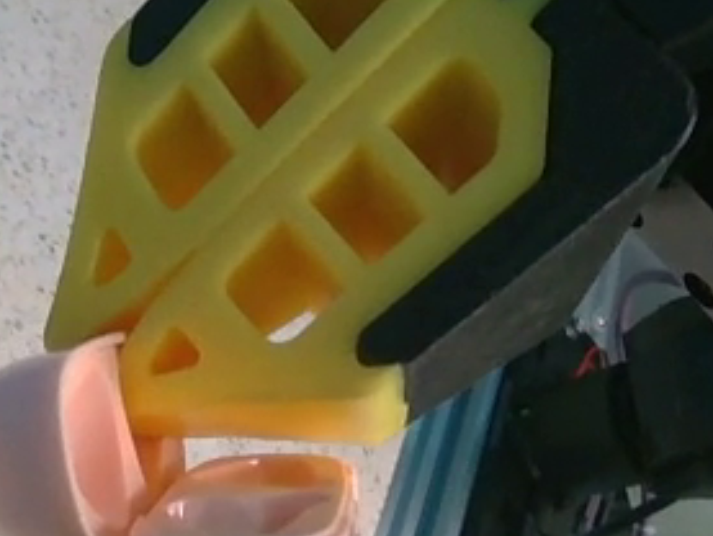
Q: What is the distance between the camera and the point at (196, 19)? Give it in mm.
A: 110
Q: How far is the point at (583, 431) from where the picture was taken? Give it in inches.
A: 19.5
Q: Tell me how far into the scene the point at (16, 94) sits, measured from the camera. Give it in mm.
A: 383
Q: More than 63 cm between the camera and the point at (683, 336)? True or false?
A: false
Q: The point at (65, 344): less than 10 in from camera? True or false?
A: true
